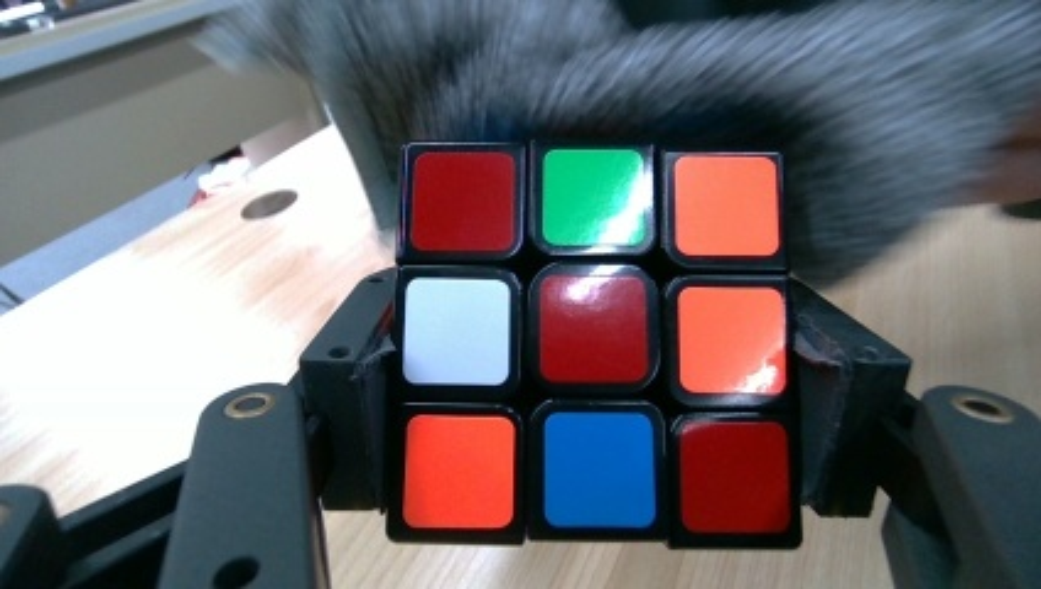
Prompt: To grasp the cube at pixel <595, 342>, what opening width is needed? Round it. Say it as you would aloud.
Response: Two centimetres

Prompt: Report the depth value at the cube at pixel <595, 342>. Round it. Say it as you would aloud.
Response: Eight centimetres

Prompt: The blurred cloth at pixel <688, 84> is how far from the camera? Round it. Say it as you would aloud.
Response: Nine centimetres

Prompt: Roughly how far is the blurred cloth at pixel <688, 84> from the cube at pixel <595, 342> in the actual scene? Round it. Say it as you would aloud.
Response: Five centimetres

